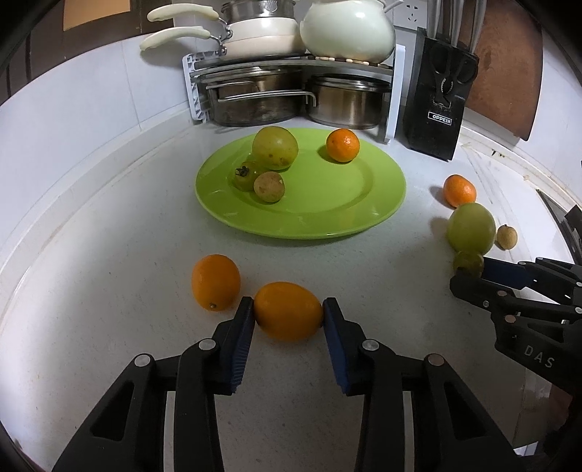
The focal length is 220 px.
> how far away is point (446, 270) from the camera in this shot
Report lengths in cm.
It's 14.9 centimetres away.
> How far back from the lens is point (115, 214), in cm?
Estimated at 21.5 centimetres.
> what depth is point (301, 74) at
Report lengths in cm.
It's about 33.4 centimetres away.
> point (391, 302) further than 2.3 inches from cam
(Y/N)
Y
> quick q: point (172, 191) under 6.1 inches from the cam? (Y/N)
N
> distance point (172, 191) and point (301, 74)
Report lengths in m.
roughly 0.324 metres
